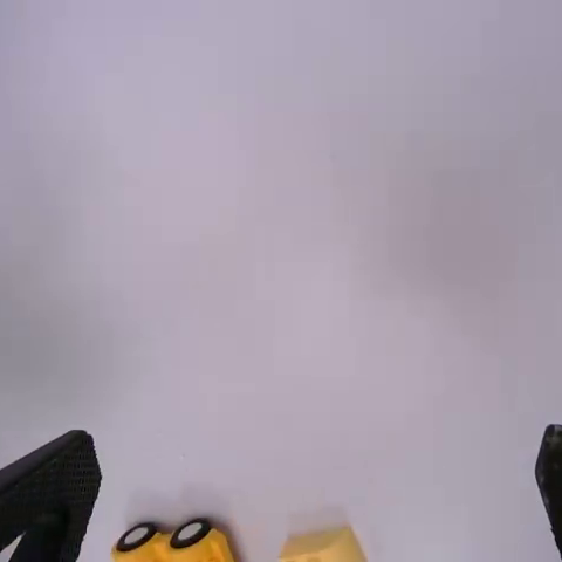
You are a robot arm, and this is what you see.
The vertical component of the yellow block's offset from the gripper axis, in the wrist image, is one hundred ninety-seven millimetres down.
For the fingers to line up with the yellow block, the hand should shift six millimetres right.
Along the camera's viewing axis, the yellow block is two hundred eighty-four millimetres out.
